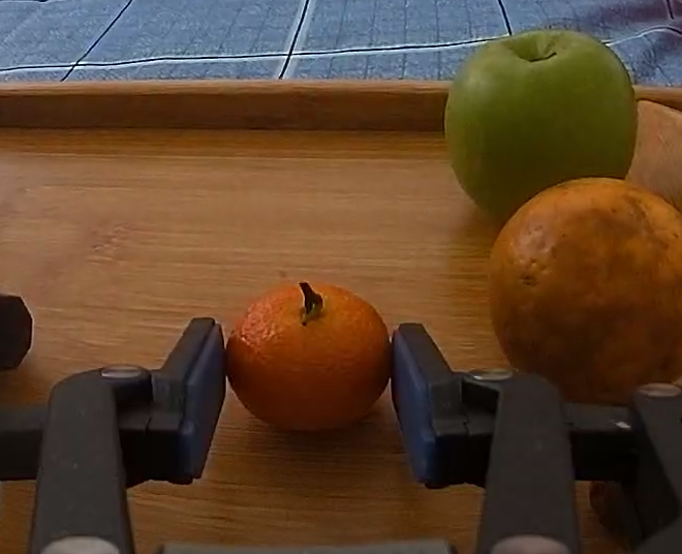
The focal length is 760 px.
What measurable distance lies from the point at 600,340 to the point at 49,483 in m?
0.112

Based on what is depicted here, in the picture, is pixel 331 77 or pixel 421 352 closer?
pixel 421 352

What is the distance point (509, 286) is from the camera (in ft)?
0.531

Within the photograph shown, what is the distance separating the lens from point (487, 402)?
0.102 meters

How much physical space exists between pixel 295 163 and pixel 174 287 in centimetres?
7.1

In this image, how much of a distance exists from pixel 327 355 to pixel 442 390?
34 millimetres

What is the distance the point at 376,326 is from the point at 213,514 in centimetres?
5.5

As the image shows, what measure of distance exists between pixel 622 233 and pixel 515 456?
0.086 m

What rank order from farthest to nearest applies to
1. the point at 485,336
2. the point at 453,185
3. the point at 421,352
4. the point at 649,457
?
1. the point at 453,185
2. the point at 485,336
3. the point at 421,352
4. the point at 649,457

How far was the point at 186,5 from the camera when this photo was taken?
41.1 cm

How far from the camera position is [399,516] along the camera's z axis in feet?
0.510

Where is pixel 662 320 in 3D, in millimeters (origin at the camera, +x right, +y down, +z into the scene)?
(65, 11, 148)

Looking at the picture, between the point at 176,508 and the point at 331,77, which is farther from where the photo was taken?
the point at 331,77

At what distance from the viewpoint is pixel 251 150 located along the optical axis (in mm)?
271

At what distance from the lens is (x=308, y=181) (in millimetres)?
254

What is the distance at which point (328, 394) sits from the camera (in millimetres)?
138

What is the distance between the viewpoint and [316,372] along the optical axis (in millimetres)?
137

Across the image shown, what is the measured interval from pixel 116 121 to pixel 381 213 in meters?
0.118

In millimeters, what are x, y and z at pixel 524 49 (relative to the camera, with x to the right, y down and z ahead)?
(54, -65, 213)

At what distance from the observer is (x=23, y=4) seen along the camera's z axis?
1.411 ft

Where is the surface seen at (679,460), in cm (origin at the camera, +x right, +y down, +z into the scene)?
(3.6, 2.1, 7.5)

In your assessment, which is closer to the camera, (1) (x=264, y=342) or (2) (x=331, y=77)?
(1) (x=264, y=342)

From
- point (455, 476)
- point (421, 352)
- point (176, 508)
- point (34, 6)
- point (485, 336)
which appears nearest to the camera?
point (455, 476)
